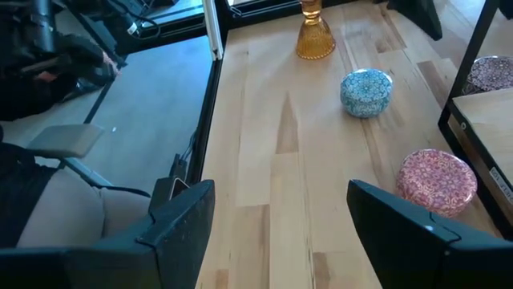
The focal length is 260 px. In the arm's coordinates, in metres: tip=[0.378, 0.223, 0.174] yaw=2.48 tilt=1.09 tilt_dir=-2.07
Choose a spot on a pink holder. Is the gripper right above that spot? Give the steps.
Pink holder: pixel (437, 181)
Going straight down, the gripper lands at: (330, 284)
Gap right in the picture ≈ 0.112 m
Gap up in the picture ≈ 0.071 m
Picture right, in the arm's axes = (cos(yaw), sin(yaw)) = (cos(2.48), sin(2.48)) = (-0.789, 0.614)
Picture up, in the arm's axes = (-sin(yaw), cos(yaw)) = (-0.614, -0.789)
Move = gap right × picture right + gap up × picture up = 0.112 × (-0.789, 0.614) + 0.071 × (-0.614, -0.789) = (-0.132, 0.013) m
New position = tip + move = (0.378, 0.223) + (-0.132, 0.013) = (0.246, 0.236) m
Length of the move = √((-0.132)² + 0.013²) = 0.133 m
Lined up (within 0.02 m)? 0.133 ≥ 0.02, so no
